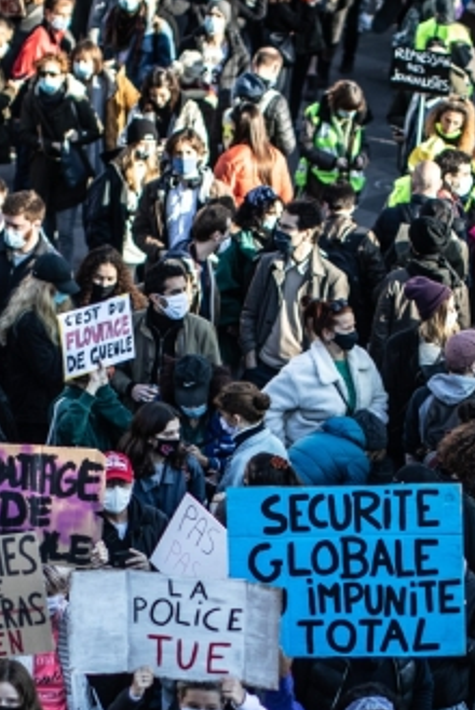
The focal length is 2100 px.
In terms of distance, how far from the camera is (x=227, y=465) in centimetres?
950

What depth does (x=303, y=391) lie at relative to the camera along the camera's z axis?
1005 centimetres

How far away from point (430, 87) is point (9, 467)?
267 inches

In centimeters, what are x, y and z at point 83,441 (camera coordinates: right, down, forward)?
(-72, 40, 983)

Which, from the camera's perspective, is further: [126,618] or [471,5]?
[471,5]

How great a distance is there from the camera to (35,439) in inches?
437

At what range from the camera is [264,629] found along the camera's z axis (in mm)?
7269

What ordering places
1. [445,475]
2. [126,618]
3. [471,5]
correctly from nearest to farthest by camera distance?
[126,618] → [445,475] → [471,5]

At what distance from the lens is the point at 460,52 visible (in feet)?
52.2

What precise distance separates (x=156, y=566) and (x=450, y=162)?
16.0ft

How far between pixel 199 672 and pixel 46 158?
7.25 m

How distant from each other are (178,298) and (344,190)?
5.92ft

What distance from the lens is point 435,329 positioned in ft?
34.5

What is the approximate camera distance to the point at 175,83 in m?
13.6

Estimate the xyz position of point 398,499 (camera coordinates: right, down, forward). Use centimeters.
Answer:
(60, 54, 784)

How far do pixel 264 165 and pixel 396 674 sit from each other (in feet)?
19.2

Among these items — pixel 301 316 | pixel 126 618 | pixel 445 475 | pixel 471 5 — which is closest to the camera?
pixel 126 618

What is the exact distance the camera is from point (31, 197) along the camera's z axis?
36.4 feet

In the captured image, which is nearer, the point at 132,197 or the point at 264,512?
the point at 264,512

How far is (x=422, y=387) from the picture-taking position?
10.2 metres

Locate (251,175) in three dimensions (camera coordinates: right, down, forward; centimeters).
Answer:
(9, -111, 1313)

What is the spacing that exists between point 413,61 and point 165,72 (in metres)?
1.93

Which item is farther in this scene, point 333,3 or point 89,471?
point 333,3
